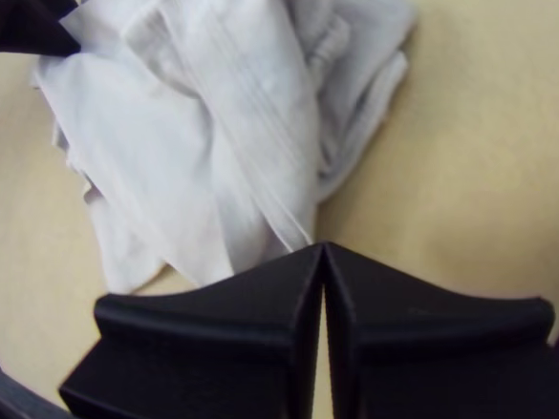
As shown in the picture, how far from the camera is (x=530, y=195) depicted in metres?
0.14

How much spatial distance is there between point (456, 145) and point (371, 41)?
71 mm

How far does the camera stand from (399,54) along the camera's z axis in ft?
0.49

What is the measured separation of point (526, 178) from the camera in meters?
0.14

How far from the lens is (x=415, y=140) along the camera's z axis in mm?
159

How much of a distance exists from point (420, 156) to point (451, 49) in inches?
2.78

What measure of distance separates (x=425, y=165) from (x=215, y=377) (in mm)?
150

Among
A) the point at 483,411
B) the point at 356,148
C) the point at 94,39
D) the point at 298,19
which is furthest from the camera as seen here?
the point at 94,39

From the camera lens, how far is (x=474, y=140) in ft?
0.49

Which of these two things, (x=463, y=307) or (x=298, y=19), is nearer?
(x=463, y=307)

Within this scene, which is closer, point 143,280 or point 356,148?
point 356,148

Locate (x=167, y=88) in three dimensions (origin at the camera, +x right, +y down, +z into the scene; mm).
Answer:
(-64, -64, 166)

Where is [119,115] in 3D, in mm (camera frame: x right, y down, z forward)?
(-95, -51, 170)

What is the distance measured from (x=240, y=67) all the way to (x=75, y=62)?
0.14 m

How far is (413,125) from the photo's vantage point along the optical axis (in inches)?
6.28

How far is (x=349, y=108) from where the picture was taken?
0.498 feet

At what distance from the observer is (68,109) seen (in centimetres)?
17.0

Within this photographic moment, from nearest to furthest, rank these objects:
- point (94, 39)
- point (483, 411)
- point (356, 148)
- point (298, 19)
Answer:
point (483, 411) < point (298, 19) < point (356, 148) < point (94, 39)

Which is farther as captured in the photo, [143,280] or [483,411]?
[143,280]

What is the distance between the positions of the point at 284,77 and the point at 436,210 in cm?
10.0

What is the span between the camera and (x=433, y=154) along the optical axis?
0.16m

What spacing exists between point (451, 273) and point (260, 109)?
0.404ft

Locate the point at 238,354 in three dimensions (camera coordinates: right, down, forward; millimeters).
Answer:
(-6, 20, 43)
